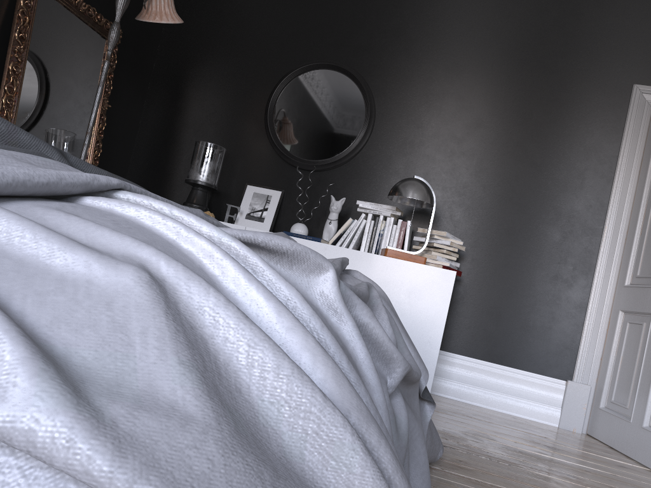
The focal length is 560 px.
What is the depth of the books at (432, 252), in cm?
406.3
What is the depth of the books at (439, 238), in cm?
408.0
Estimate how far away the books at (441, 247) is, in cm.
405.2
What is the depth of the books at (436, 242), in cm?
405.8
